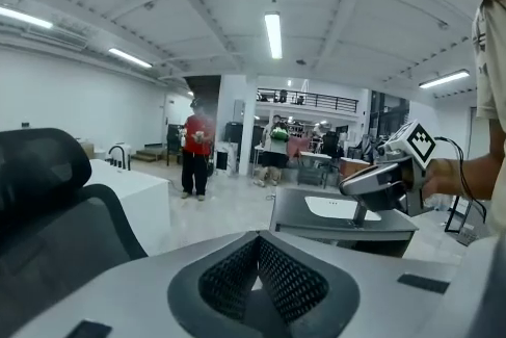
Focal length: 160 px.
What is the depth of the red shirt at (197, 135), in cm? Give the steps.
True span ≈ 54.9 cm
Edges: (194, 153), (202, 116)
Span in pixels = √((202 - 194)² + (153 - 116)²) = 38 px
Distance = focal length × true span / span in pixels = 160 × 54.9 / 38 = 231.2 cm
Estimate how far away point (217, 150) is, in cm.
367.1
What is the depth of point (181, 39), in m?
2.606
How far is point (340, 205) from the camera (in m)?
0.898
